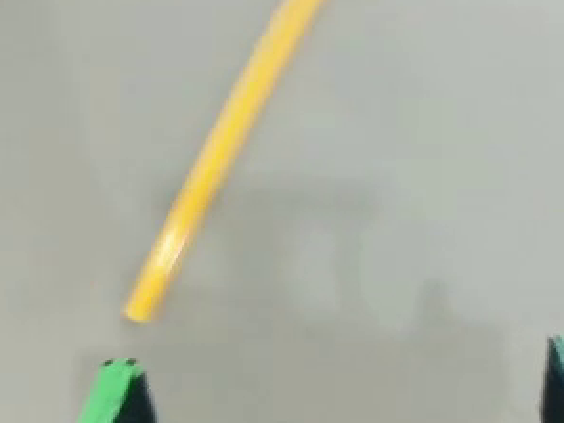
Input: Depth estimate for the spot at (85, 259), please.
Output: 9.6 inches from the camera.
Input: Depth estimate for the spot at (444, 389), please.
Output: 9.8 inches from the camera.
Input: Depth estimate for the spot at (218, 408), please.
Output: 9.6 inches from the camera.
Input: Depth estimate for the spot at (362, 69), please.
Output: 10.1 inches from the camera.
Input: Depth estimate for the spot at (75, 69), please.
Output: 9.8 inches from the camera.
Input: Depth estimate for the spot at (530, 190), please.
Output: 10.1 inches from the camera.
